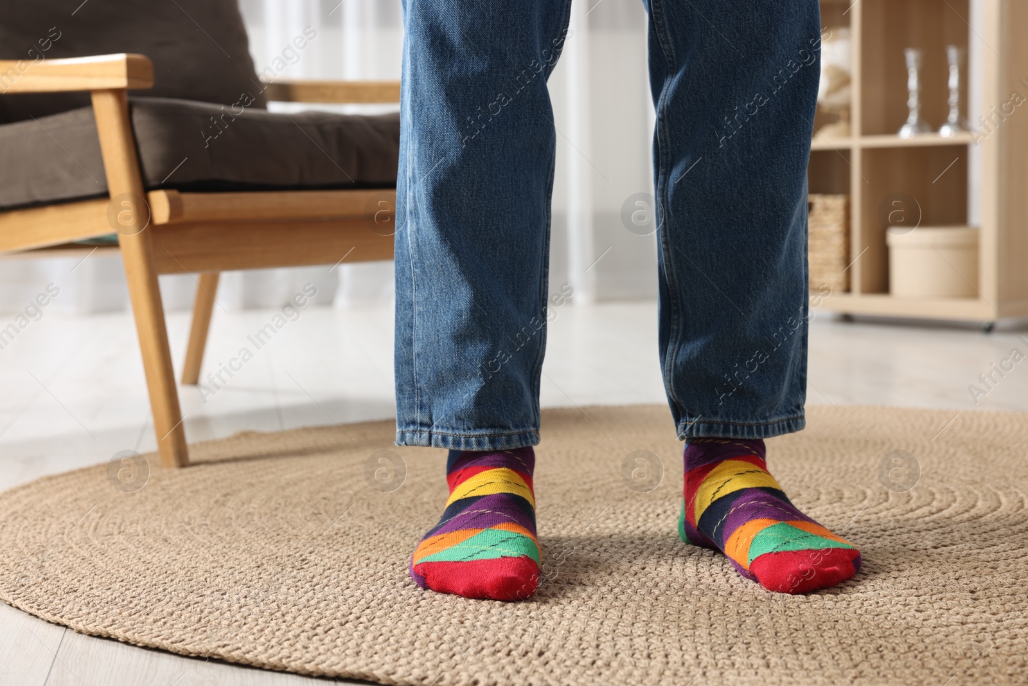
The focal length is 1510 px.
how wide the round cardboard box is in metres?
0.16 meters.
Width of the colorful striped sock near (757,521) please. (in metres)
0.08 meters.
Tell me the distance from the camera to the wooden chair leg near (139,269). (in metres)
1.83 meters.
